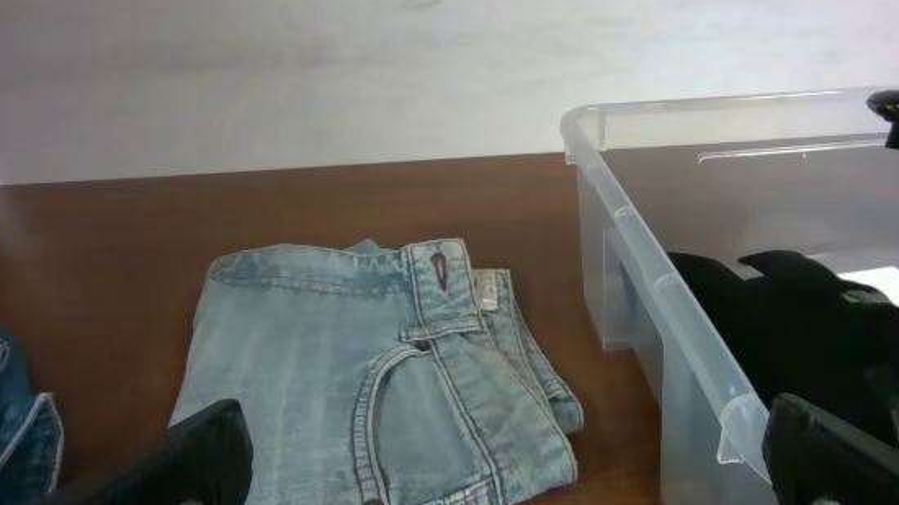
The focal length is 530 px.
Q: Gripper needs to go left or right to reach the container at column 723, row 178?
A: right
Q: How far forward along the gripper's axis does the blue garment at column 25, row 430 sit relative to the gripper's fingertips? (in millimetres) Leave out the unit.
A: 115
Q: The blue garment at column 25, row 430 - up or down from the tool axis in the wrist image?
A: down
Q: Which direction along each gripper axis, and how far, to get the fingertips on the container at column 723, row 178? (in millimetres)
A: right 150; down 55; forward 286
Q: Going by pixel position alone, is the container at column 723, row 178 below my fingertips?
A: no
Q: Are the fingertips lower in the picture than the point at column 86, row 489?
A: no
